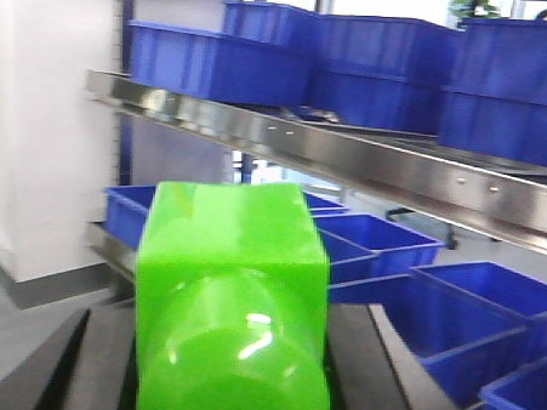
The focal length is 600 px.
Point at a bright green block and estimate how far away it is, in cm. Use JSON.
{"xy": [232, 265], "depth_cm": 9.0}
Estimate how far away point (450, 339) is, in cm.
152.9
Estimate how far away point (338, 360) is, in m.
0.097
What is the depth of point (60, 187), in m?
2.042
